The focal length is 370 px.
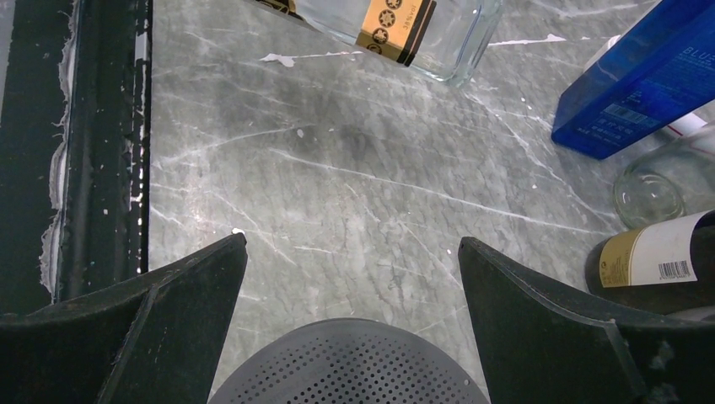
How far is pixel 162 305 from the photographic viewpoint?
9.1cm

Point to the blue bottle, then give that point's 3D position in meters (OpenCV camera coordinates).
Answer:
(641, 84), at (0.201, -0.084, 0.262)

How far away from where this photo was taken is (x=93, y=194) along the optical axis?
0.306 m

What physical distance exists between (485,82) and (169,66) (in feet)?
1.024

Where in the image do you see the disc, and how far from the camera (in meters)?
(350, 370), 0.226 meters

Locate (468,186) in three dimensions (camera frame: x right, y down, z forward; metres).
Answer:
(0.097, -0.013, 0.339)

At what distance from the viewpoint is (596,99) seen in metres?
0.298

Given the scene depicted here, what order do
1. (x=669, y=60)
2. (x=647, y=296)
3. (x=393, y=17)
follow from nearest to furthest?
(x=393, y=17), (x=669, y=60), (x=647, y=296)

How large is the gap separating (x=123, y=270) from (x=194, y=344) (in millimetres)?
234

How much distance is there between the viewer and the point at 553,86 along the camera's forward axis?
1.245ft

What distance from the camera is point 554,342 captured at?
73mm

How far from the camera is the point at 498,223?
33.1 cm

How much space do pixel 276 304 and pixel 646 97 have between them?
0.325 metres

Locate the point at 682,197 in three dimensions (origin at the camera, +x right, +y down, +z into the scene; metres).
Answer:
(0.298, -0.003, 0.339)

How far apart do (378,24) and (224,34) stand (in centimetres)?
21.9

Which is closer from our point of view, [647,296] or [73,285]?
[647,296]

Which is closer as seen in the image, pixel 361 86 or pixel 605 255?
pixel 605 255

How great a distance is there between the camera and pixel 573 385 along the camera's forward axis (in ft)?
0.219

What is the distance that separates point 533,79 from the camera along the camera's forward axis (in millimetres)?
380
